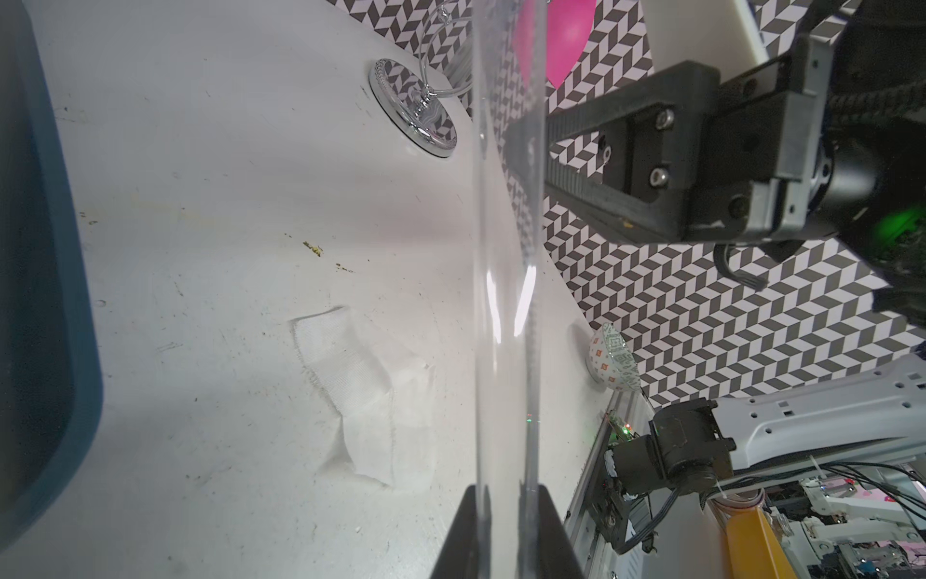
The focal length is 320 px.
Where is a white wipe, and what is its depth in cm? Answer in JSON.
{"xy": [374, 379], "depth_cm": 25.1}
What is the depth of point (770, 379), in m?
0.590
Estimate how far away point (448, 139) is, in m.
0.518
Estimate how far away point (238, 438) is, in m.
0.175
